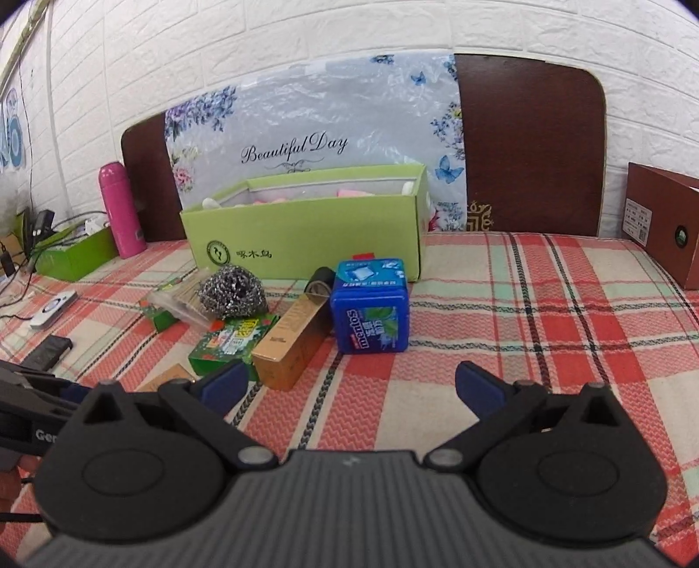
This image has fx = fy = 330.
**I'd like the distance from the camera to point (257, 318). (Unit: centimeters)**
roughly 26 cm

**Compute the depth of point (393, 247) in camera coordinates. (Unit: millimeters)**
roughly 301 mm

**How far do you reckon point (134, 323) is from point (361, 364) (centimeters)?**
roughly 27 cm

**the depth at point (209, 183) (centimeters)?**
roughly 50 cm

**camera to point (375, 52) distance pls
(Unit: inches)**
roughly 14 in

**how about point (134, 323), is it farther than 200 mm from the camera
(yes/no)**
yes

